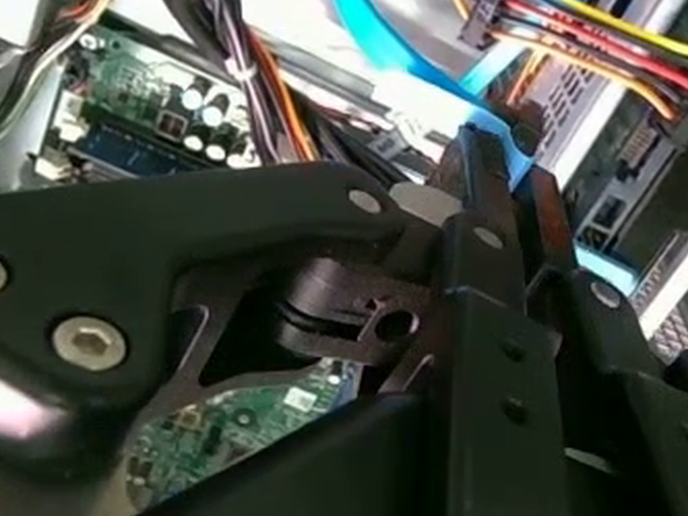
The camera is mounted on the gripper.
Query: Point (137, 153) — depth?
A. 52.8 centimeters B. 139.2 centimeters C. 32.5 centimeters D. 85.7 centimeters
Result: C
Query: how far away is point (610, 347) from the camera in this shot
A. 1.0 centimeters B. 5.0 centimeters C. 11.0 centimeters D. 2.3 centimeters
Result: C
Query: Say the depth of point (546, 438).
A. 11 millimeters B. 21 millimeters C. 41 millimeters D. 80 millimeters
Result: D
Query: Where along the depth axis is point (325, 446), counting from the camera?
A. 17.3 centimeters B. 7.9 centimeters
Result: B
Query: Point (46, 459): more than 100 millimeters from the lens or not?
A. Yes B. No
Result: B
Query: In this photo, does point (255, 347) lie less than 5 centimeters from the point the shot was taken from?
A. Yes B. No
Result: B
